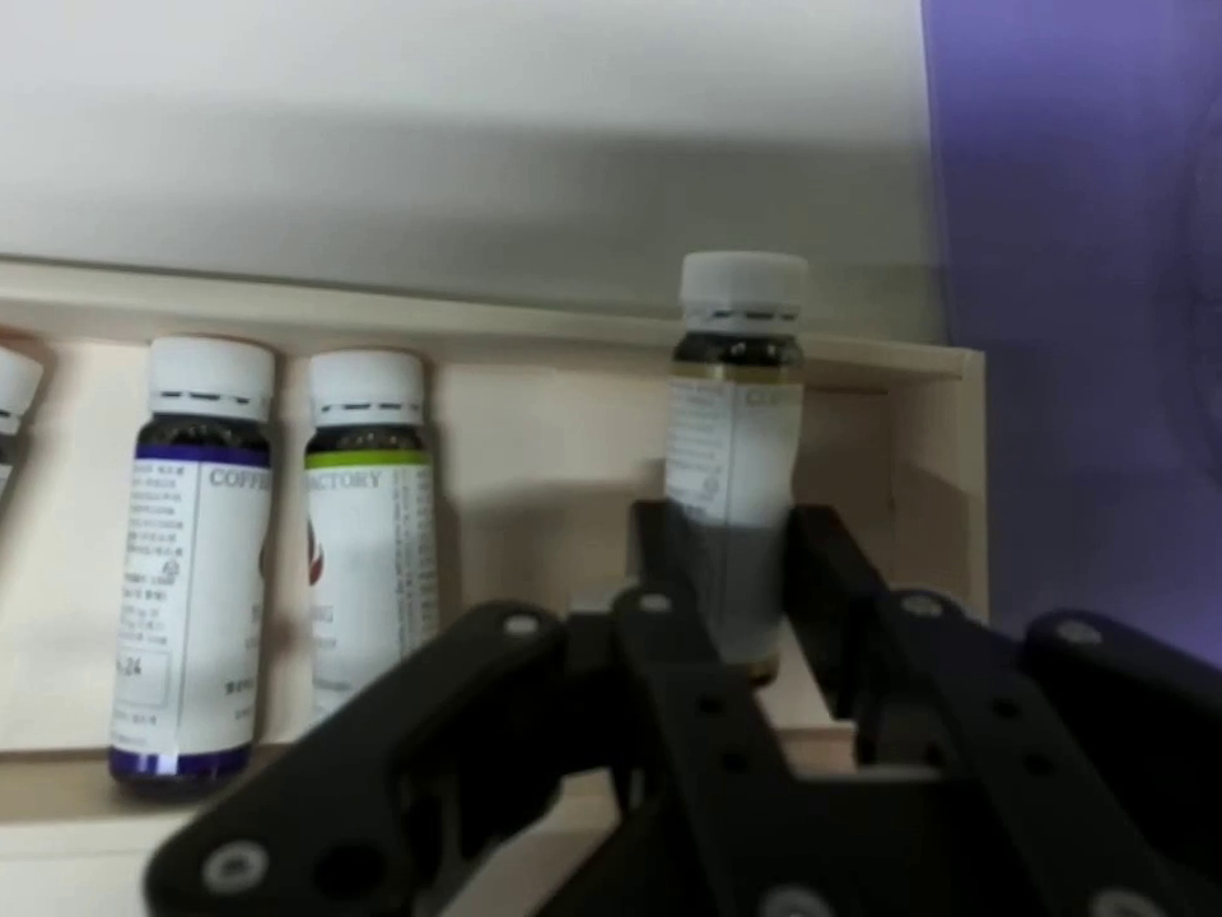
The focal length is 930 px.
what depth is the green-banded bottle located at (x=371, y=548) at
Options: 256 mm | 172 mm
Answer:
172 mm
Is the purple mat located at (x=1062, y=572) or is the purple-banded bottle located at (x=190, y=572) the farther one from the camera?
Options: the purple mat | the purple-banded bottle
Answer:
the purple mat
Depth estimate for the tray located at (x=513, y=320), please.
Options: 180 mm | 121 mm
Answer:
180 mm
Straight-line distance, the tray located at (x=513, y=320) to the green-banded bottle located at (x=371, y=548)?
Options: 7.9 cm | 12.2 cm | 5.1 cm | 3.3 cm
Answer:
5.1 cm
